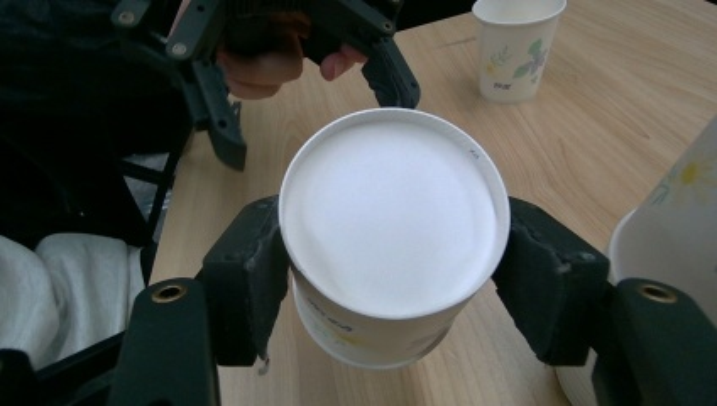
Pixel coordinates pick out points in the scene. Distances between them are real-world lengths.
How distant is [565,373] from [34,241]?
441 mm

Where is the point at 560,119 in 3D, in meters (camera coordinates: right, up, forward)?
(0.177, 0.073, 0.320)

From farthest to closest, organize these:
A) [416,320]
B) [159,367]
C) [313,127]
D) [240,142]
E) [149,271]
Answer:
1. [313,127]
2. [149,271]
3. [240,142]
4. [416,320]
5. [159,367]

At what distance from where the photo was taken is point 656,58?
0.35 meters

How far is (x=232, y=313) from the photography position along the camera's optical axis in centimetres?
7.0

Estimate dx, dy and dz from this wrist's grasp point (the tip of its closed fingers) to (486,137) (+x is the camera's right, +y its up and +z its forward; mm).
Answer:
(104, 63, 210)

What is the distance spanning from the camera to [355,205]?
88mm

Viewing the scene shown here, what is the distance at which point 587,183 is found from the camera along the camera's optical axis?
0.879 ft

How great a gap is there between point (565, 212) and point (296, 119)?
0.27 metres

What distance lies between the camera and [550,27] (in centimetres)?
29.1

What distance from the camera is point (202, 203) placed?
0.34m

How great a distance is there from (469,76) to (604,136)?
0.15 m

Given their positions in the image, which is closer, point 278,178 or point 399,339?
point 399,339

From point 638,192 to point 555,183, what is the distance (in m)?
0.05

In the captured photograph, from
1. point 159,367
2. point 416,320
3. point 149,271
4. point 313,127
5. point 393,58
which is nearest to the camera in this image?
point 159,367

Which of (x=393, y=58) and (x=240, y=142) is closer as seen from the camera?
(x=240, y=142)

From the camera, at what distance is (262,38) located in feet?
0.70

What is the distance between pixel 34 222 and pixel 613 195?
503mm

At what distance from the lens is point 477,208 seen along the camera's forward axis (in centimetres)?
8.7

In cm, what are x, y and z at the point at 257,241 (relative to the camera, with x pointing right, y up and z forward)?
(-2.0, -0.8, 7.5)

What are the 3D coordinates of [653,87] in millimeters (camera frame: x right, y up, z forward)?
(263, 103, 324)

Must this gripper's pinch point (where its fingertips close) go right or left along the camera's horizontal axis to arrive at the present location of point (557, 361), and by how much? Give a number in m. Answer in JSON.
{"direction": "right", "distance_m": 0.032}

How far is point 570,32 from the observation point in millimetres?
410

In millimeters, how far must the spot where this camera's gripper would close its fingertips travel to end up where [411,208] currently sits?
25

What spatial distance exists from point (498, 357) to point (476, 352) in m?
0.01

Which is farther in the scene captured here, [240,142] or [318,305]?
[240,142]

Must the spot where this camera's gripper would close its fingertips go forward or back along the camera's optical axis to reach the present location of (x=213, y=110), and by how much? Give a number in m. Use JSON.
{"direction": "forward", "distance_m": 0.023}
